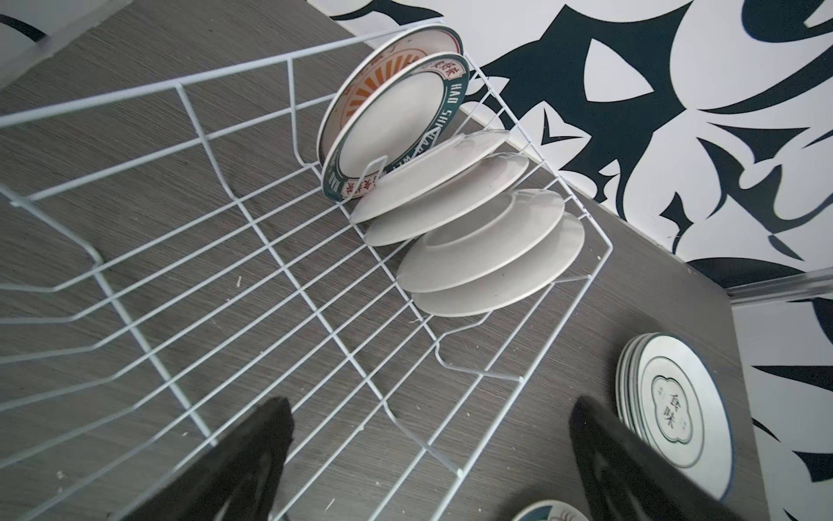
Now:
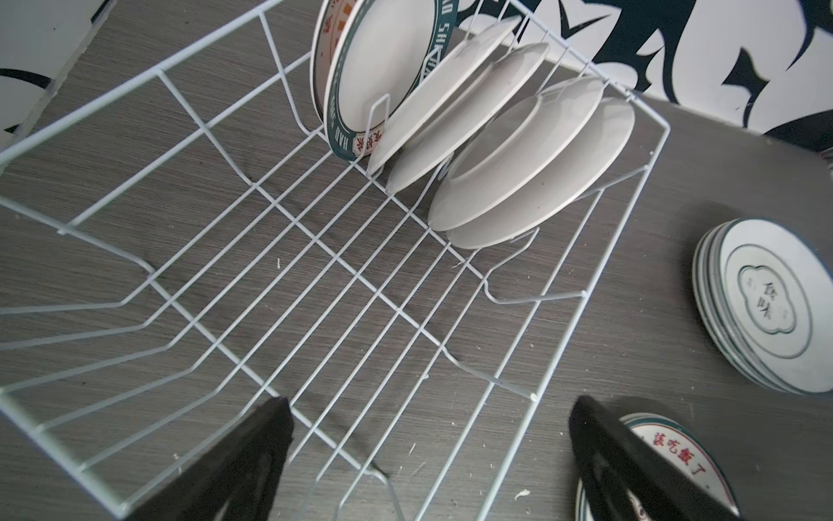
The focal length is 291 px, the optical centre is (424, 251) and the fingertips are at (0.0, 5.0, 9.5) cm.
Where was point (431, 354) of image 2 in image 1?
[371, 406]
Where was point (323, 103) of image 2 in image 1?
[327, 150]
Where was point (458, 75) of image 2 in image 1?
[455, 165]
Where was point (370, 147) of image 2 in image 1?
[358, 192]
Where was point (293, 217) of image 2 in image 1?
[267, 240]
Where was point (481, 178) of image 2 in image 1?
[453, 253]
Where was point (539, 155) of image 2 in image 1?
[507, 249]
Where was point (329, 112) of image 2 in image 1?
[331, 160]
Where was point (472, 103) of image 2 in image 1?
[460, 189]
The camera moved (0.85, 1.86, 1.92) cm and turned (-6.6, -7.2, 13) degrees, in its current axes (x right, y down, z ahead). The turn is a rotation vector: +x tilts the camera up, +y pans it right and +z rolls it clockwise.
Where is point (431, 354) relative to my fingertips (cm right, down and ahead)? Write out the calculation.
Same point in image 1: (371, 406)
Lens distortion: small, but non-square pixels can throw off triangulation
Depth by eye ≈ 28.8 cm
Right of the camera ≈ 0.7 cm
Down from the camera ≈ 9.6 cm
From the fingertips = (right, down, depth) - fingertips = (0.7, 9.6, 28.8) - (0.0, 5.0, 9.5) = (0.7, 4.6, 19.3) cm
Is that point where the fingertips would close? no
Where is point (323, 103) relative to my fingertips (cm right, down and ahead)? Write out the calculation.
Same point in image 1: (327, 150)
Lens distortion: small, but non-square pixels can throw off triangulation
Depth by eye ≈ 21.7 cm
Right of the camera ≈ -7.6 cm
Down from the camera ≈ -10.3 cm
From the fingertips = (right, down, depth) - fingertips = (-7.6, -10.3, 21.7) - (0.0, 5.0, 9.5) = (-7.6, -15.3, 12.2) cm
Is that point where the fingertips would close? no
